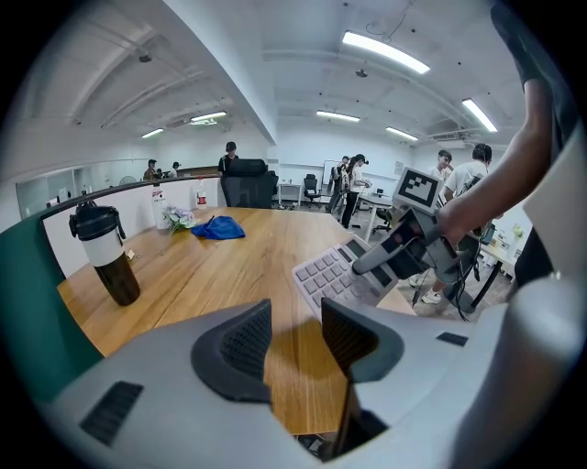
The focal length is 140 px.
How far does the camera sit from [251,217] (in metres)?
0.766

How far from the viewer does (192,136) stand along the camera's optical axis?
3731 mm

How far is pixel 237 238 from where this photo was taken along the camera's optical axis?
50.2cm

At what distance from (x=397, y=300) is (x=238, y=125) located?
562.9 cm

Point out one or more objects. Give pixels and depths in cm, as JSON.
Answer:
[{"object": "blue cloth", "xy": [217, 227], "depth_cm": 52.9}, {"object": "calculator", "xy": [341, 272], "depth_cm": 20.2}]

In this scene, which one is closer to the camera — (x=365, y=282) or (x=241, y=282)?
(x=365, y=282)

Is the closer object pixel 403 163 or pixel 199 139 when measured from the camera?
pixel 199 139

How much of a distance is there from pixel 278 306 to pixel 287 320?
0.035 meters

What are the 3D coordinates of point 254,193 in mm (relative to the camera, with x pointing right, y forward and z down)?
(-387, 1286, -389)

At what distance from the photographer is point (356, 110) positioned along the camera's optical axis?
3.030 meters

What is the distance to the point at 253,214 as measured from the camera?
824 millimetres

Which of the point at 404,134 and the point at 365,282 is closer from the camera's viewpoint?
the point at 365,282

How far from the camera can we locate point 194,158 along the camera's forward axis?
4.076m

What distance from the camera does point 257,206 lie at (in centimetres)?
132.3

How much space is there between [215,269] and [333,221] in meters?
0.691

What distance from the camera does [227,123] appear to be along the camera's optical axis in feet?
11.998

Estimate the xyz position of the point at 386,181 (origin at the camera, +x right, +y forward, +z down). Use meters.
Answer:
(3.607, 4.643, -2.036)

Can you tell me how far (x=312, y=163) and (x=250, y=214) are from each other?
4.404 m
